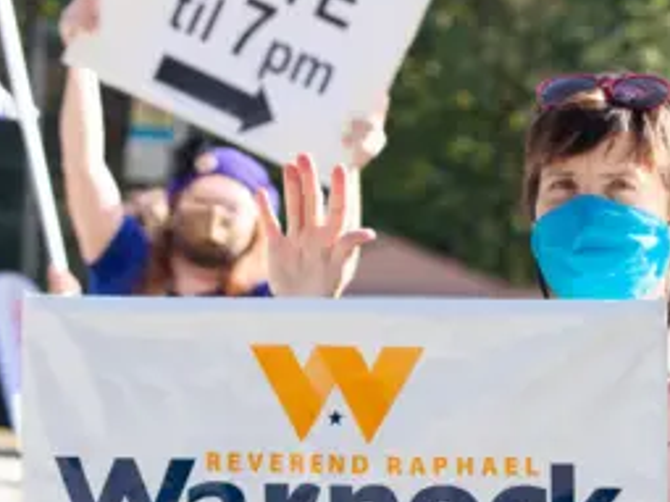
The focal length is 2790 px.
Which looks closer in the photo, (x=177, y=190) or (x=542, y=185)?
(x=542, y=185)

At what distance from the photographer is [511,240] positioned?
46.2 m

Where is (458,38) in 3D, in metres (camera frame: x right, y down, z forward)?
(2.00, -3.46, 45.23)

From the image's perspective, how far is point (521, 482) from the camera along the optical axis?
152 inches

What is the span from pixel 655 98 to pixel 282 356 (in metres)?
0.63

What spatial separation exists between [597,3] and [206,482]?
41.3 metres

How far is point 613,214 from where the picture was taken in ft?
12.5

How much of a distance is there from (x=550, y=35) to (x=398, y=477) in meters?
41.3

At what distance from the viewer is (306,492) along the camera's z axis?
392 cm

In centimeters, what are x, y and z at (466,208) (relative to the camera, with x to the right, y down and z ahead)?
(218, -70, 4630)

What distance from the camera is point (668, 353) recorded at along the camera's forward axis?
3866 mm

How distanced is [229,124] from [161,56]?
0.98ft

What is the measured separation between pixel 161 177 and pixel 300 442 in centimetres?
2196

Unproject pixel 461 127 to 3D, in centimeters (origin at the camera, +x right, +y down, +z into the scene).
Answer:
(209, -205, 4629)

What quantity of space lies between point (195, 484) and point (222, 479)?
4cm

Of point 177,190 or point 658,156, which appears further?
point 177,190

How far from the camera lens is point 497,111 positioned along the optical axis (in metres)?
45.9

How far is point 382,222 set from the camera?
48.2m

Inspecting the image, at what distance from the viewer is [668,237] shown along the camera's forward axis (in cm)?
388

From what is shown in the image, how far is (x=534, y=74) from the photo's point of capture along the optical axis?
4516cm
